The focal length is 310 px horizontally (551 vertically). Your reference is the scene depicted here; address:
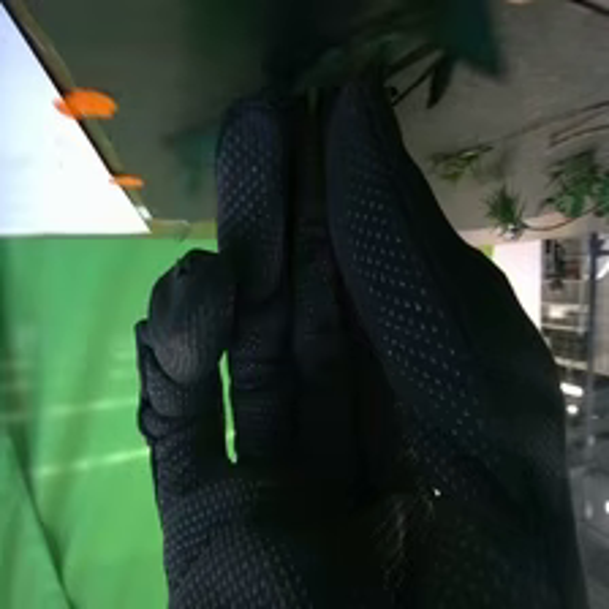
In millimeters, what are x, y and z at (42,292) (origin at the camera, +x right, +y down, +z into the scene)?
(-886, -19, 1016)

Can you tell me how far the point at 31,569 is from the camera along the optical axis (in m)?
1.037

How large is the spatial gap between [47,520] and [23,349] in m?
0.342

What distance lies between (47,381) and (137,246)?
38.2cm

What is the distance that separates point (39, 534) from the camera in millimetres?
1042

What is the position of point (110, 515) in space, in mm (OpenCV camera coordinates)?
(-732, 445, 1129)

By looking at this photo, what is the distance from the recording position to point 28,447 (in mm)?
1018

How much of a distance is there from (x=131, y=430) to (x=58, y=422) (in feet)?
0.738

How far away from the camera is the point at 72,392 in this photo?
106.3cm

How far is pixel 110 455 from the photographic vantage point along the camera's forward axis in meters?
1.120

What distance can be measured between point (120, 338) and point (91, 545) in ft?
1.429

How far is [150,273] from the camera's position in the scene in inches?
45.60

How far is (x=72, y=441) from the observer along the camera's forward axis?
107.0 centimetres

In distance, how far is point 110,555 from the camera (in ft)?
3.723

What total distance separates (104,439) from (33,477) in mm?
207

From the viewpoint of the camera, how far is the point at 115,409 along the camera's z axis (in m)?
1.122

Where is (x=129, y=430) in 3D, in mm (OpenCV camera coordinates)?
(-668, 271, 1143)
